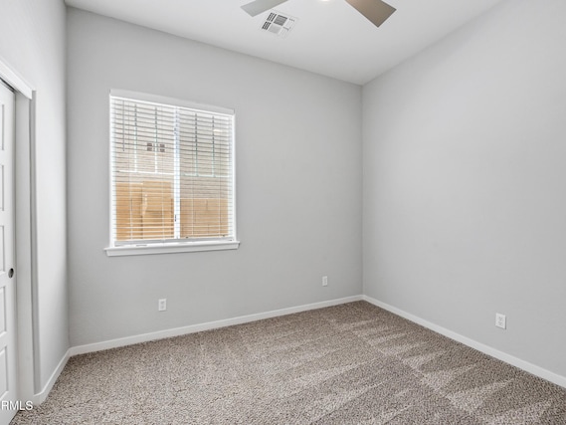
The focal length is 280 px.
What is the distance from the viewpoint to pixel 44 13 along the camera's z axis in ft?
6.21

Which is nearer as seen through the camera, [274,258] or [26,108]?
[26,108]

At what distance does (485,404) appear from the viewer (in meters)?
1.81

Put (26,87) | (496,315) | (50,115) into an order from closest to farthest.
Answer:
1. (26,87)
2. (50,115)
3. (496,315)

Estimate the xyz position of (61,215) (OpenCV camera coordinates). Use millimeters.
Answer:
(-1767, 23, 2206)

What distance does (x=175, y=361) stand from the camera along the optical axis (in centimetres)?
231

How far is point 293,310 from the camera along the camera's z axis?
3385 millimetres

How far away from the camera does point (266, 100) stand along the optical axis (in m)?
3.17

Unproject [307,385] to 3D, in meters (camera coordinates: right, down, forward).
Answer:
(0.18, 1.24, 2.01)

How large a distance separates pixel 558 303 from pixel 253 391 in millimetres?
2269

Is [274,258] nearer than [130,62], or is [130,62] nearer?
[130,62]

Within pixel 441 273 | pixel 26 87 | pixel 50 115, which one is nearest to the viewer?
pixel 26 87

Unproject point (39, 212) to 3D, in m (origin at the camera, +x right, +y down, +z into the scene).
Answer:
(-1.58, 0.00, 1.80)

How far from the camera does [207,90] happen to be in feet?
9.44

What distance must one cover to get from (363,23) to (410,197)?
1.82m

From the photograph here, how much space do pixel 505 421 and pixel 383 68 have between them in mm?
3430

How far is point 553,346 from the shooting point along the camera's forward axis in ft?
6.78

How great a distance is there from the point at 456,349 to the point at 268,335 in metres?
1.72

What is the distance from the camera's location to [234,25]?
257cm

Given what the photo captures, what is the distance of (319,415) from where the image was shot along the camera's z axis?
5.62ft

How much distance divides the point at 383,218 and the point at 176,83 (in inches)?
110

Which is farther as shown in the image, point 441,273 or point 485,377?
point 441,273

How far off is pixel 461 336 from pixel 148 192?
10.8 ft
